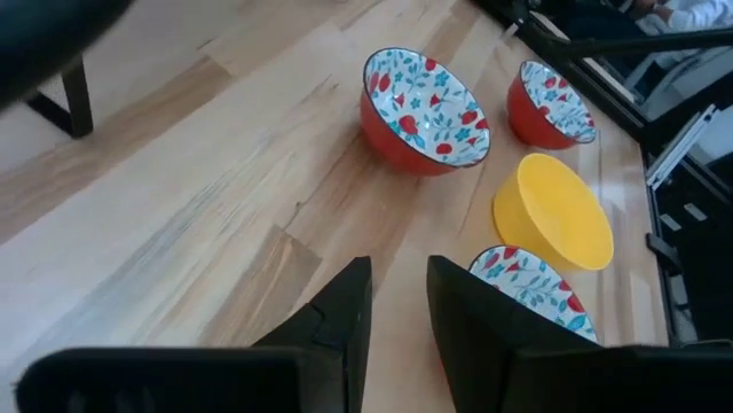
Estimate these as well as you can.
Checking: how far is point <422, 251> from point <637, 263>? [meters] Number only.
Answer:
0.322
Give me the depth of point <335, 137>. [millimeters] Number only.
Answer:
307
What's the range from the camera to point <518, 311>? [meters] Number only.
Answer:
0.071
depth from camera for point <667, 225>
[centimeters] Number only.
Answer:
71.0
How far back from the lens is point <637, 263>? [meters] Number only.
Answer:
0.443
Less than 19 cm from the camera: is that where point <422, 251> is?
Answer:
no
